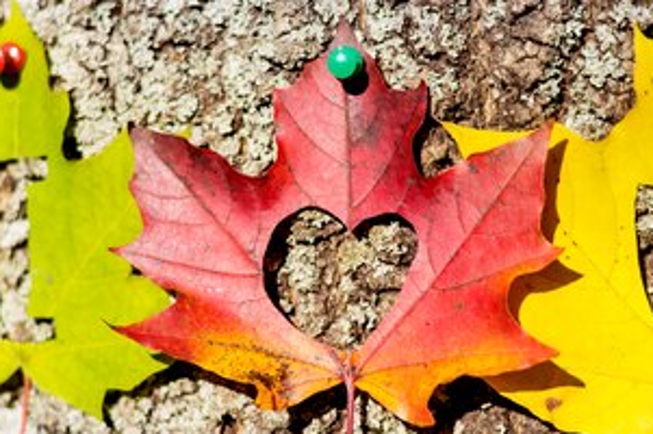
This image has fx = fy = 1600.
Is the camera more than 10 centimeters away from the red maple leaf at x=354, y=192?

Yes

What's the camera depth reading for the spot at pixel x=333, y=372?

28.0 centimeters

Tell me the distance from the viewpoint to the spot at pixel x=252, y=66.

28.7 centimeters

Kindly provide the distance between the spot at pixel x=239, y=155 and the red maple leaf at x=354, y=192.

2.3 centimeters

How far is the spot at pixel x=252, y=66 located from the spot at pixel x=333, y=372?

5.7 centimeters

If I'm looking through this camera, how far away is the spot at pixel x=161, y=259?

27.8 centimeters

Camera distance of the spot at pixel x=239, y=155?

28.7 centimeters

